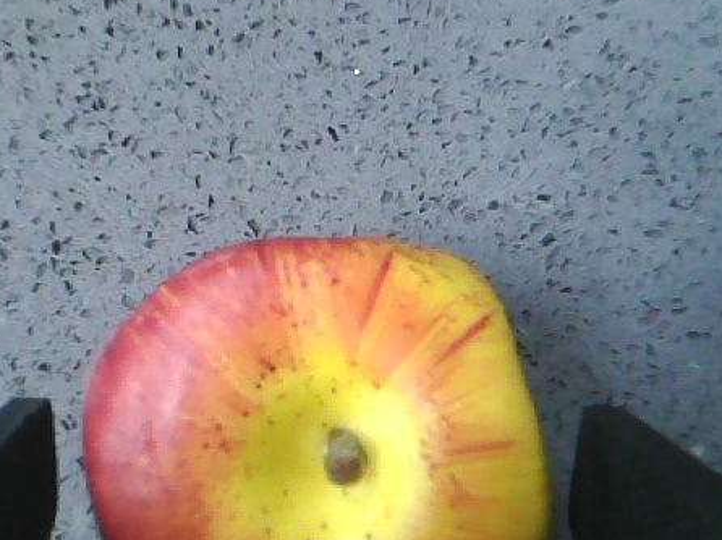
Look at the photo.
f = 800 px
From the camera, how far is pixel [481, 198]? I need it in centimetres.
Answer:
16.9 centimetres.
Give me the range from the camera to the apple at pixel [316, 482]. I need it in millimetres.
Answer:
102 millimetres.
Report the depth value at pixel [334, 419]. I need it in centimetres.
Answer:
10.2 centimetres.
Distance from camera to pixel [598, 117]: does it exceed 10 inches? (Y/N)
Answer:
N.
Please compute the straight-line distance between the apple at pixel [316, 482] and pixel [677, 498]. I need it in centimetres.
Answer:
4.2 centimetres.
